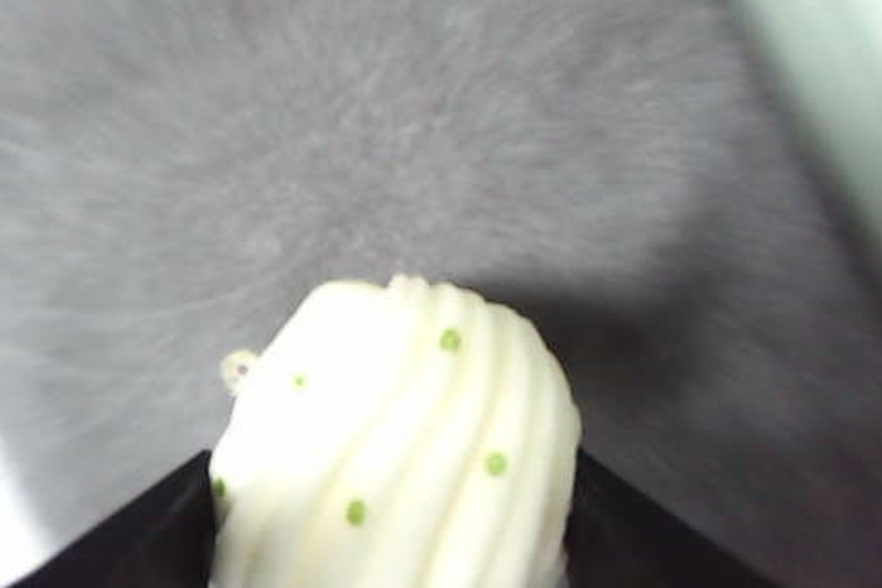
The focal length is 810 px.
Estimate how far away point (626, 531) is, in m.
0.094
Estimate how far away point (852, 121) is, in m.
0.107
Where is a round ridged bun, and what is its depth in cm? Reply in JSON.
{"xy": [394, 460], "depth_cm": 10.0}
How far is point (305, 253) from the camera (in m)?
0.153
